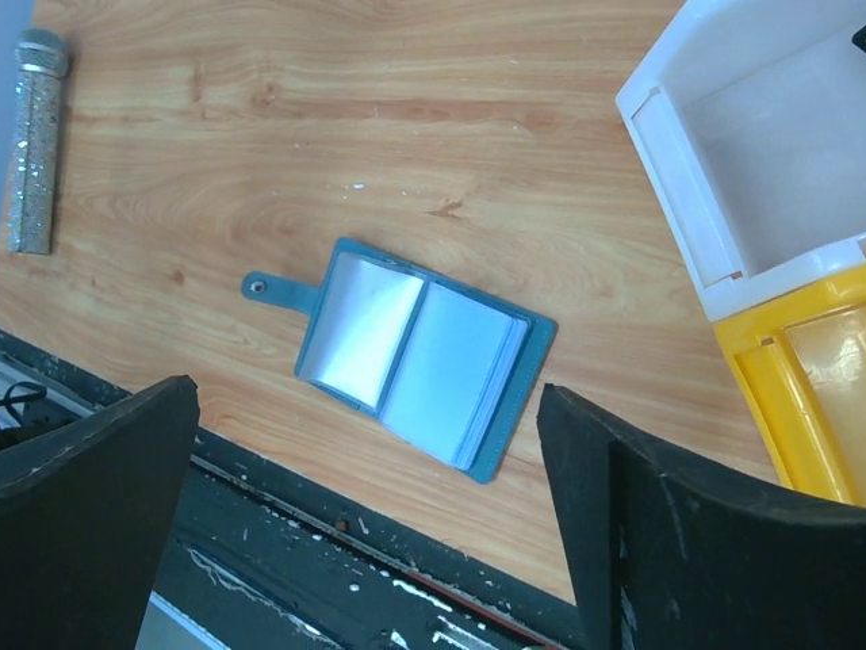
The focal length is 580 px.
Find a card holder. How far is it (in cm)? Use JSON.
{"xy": [375, 291], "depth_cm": 37.4}
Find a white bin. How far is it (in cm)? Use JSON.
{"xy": [805, 159], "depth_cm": 26.6}
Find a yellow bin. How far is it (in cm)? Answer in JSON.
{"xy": [846, 352], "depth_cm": 25.5}
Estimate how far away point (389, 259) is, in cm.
37.5
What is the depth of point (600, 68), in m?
0.321
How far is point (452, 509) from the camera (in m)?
0.356
